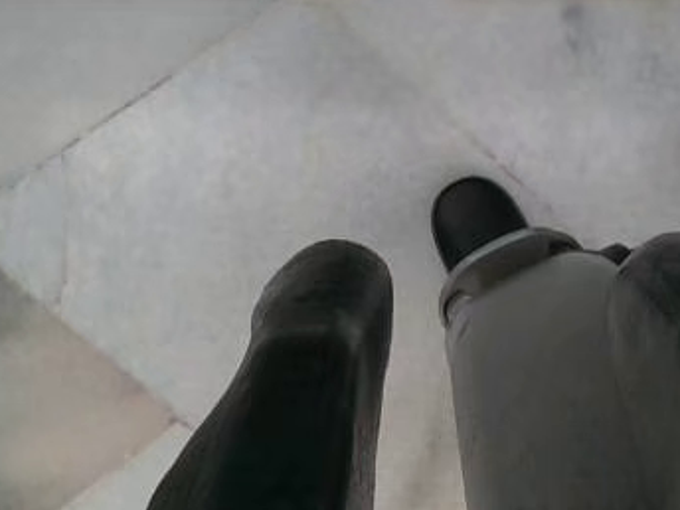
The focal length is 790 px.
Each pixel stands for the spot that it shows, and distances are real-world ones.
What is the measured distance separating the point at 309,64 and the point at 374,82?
5.0 centimetres

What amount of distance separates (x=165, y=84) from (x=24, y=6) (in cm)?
11.7

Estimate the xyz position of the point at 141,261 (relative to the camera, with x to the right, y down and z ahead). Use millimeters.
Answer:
(-148, 5, 629)

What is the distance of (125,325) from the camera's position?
0.637 m

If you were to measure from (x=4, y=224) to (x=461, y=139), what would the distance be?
0.352m

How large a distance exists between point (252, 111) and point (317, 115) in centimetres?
4.8

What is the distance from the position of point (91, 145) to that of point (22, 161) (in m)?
0.054

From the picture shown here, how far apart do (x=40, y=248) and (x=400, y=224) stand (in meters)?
0.274

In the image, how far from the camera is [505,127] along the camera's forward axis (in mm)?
586

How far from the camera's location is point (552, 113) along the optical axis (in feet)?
1.904

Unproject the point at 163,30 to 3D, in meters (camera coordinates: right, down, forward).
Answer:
(-0.128, -0.165, 0.605)

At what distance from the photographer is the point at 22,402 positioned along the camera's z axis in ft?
2.150

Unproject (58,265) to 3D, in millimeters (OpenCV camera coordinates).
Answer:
(-212, 8, 638)

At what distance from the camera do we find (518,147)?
1.924 ft

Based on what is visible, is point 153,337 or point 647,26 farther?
point 153,337

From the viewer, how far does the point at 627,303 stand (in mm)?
92

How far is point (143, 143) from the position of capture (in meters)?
0.618

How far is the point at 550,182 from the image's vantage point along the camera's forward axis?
58.7 centimetres

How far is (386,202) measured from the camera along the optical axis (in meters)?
0.603
